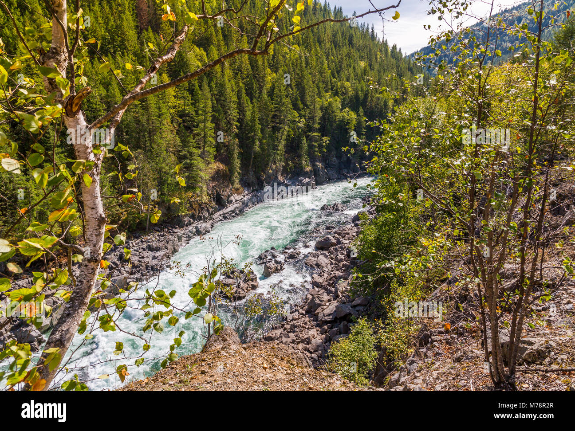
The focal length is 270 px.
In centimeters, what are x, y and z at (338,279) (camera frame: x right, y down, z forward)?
(267, 334, 1423)

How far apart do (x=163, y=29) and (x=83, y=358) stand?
38926 millimetres

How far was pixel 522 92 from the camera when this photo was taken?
332 cm

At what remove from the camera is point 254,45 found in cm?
196

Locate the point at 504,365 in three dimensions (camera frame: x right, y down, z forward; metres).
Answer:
(3.16, 2.18, 3.98)

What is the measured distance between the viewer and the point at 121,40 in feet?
102

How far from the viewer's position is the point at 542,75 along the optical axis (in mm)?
3056

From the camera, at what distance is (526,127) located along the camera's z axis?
3468mm

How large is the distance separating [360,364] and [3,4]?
30.0 feet

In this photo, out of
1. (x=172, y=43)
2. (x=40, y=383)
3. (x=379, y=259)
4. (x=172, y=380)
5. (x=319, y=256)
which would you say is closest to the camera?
(x=40, y=383)

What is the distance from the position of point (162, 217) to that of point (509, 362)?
22.4 metres

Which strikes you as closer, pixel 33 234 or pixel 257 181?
pixel 33 234

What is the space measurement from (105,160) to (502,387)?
24.1m

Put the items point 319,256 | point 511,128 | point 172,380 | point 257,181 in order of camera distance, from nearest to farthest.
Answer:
point 511,128 < point 172,380 < point 319,256 < point 257,181

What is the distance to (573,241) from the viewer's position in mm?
2582

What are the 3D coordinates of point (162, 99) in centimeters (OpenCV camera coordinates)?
(-1166, -1080, 2542)

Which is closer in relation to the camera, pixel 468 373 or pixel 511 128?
pixel 511 128

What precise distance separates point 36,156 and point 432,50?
442 cm

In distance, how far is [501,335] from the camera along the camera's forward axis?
4.96 meters

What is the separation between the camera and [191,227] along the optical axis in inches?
878

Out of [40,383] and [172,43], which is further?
[172,43]

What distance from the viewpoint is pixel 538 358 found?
4.31m

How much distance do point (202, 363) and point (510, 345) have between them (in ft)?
15.9
